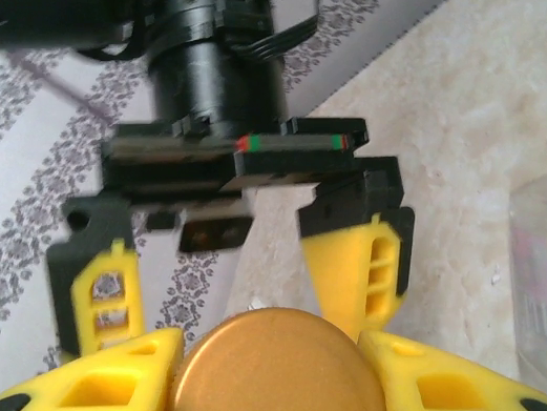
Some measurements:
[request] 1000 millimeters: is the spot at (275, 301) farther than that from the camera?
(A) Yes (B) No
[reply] (B)
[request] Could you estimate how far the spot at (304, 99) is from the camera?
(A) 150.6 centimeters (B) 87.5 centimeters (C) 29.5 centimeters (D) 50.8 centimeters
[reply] (B)
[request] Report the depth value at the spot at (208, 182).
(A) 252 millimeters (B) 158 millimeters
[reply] (B)
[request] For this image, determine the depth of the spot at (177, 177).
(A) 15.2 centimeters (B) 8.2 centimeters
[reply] (A)
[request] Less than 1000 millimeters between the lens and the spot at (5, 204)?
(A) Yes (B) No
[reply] (A)
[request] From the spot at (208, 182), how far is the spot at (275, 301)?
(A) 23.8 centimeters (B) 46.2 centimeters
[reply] (B)
